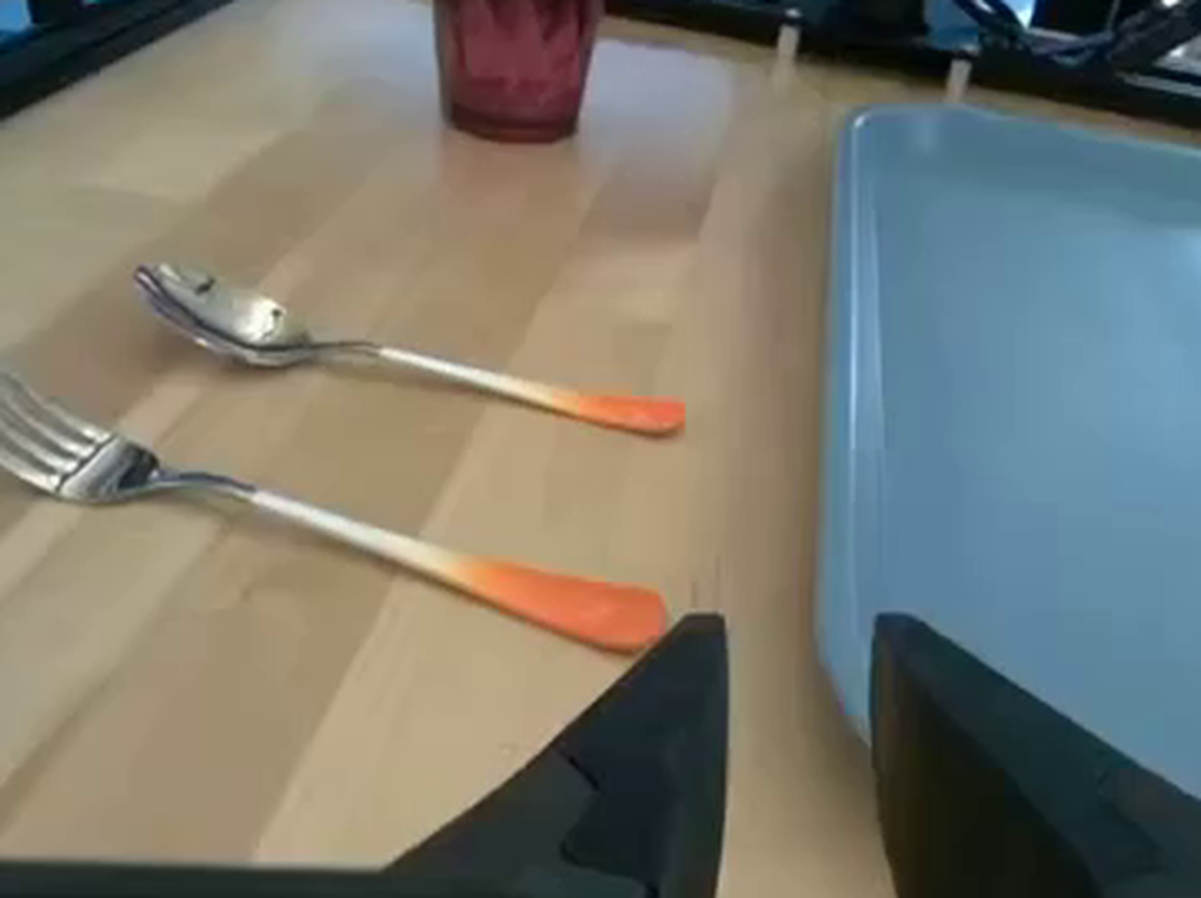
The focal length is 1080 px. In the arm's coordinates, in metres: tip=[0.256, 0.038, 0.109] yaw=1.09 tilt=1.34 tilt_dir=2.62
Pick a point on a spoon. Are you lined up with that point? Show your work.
Spoon: pixel (231, 317)
Spot straight below the gripper: below the picture
Gap right in the picture ≈ -0.140 m
Gap up in the picture ≈ 0.217 m
Picture right, in the arm's axes = (cos(yaw), sin(yaw)) = (cos(1.09), sin(1.09)) = (0.462, 0.887)
Picture up, in the arm's axes = (-sin(yaw), cos(yaw)) = (-0.887, 0.462)
Move = gap right · picture right + gap up · picture up = -0.140 · (0.462, 0.887) + 0.217 · (-0.887, 0.462) = (-0.257, -0.024) m
Target = tip + move = (0.256, 0.038) + (-0.257, -0.024) = (-0.001, 0.014) m
Distance to move = √((-0.257)² + (-0.024)²) = 0.258 m
Lined up (within 0.02 m)? 0.258 ≥ 0.02, so no
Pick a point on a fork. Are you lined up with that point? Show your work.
Fork: pixel (68, 457)
Spot straight below the gripper: below the picture
Gap right in the picture ≈ -0.160 m
Gap up in the picture ≈ 0.152 m
Picture right, in the arm's axes = (cos(yaw), sin(yaw)) = (cos(1.09), sin(1.09)) = (0.462, 0.887)
Picture up, in the arm's axes = (-sin(yaw), cos(yaw)) = (-0.887, 0.462)
Move = gap right · picture right + gap up · picture up = -0.160 · (0.462, 0.887) + 0.152 · (-0.887, 0.462) = (-0.209, -0.072) m
Target = tip + move = (0.256, 0.038) + (-0.209, -0.072) = (0.047, -0.034) m
Distance to move = √((-0.209)² + (-0.072)²) = 0.221 m
Lined up (within 0.02 m)? 0.221 ≥ 0.02, so no
